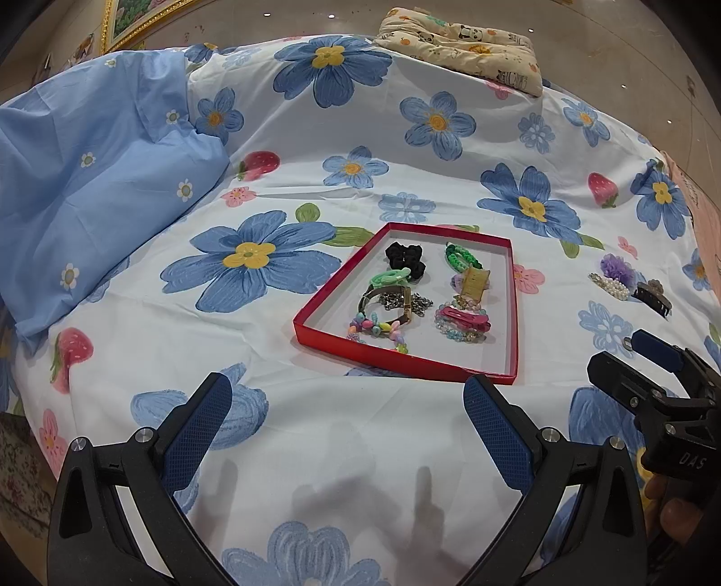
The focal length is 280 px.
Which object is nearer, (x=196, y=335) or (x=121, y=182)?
(x=196, y=335)

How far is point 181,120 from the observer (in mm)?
576

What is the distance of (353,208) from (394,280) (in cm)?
25.5

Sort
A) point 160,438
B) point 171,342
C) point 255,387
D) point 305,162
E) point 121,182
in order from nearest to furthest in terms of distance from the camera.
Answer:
point 160,438
point 255,387
point 171,342
point 121,182
point 305,162

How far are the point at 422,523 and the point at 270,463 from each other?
3.70 inches

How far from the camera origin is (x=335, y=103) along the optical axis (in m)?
0.523

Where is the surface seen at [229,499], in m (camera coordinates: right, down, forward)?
(-0.067, 0.115, 0.116)

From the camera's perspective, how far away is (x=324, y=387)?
17.7 centimetres

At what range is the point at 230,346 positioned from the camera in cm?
26.0

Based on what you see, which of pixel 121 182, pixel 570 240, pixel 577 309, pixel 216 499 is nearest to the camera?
pixel 216 499

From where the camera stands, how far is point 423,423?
162 mm

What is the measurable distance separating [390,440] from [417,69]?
2.260ft

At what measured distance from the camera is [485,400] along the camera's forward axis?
0.088 metres

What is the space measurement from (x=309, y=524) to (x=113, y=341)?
315 mm

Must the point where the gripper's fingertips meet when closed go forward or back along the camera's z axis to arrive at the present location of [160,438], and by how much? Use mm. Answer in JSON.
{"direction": "back", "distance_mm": 69}

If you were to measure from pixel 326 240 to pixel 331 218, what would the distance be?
0.269 ft

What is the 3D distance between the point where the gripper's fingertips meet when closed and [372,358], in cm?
11.3

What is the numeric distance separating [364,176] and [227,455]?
570mm

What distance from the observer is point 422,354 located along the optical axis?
0.840ft

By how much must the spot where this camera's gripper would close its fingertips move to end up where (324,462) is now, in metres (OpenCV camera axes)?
(-0.013, 0.058, 0.005)

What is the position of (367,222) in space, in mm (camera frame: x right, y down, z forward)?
(35, -135, 498)

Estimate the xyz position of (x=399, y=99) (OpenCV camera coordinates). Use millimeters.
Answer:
(114, -437, 498)

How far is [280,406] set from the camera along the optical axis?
16.2cm

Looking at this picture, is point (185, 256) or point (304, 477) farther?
point (185, 256)

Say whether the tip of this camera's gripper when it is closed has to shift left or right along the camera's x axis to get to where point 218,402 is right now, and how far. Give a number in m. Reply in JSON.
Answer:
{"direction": "left", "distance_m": 0.049}

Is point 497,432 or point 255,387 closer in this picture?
point 497,432

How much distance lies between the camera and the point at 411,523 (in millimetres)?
111
